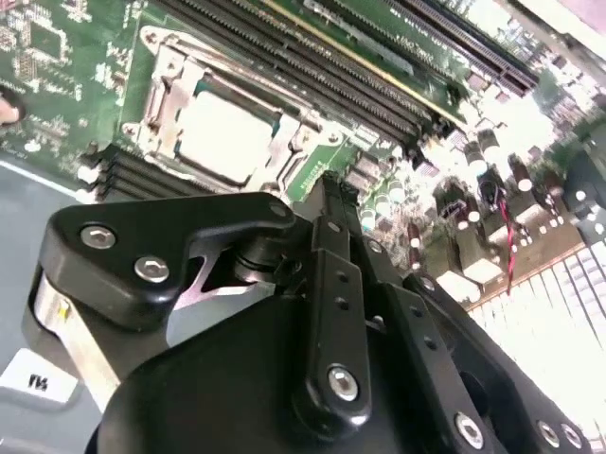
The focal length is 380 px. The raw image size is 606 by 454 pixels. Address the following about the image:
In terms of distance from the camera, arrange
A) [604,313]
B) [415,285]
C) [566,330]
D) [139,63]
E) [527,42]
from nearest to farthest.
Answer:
[415,285] → [527,42] → [139,63] → [604,313] → [566,330]

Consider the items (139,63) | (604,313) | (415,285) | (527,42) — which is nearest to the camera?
(415,285)

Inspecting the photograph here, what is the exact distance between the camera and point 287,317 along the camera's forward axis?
8.1 cm

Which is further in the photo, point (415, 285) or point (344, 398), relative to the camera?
point (415, 285)

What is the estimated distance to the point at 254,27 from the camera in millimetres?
153

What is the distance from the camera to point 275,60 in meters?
0.161

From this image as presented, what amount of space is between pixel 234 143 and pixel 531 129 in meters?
0.140

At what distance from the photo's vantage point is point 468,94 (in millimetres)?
157

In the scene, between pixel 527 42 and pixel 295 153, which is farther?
pixel 295 153

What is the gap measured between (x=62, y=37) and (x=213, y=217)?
0.469ft

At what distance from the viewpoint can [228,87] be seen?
0.172m

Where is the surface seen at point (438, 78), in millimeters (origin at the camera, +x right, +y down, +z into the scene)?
(58, -62, 157)

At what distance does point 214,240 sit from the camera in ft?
0.307

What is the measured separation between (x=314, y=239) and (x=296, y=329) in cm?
3.4

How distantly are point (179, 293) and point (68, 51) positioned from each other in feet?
0.538

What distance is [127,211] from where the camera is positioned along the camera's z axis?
0.271 ft

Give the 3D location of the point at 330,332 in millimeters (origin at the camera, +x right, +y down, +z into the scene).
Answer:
(6, 21, 72)

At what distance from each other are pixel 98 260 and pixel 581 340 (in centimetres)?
38.6

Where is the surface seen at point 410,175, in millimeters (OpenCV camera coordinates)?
(57, -26, 197)

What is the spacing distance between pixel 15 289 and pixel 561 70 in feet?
0.895

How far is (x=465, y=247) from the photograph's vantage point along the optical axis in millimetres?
211

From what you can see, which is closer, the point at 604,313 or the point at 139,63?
the point at 139,63

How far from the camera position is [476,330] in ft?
0.338
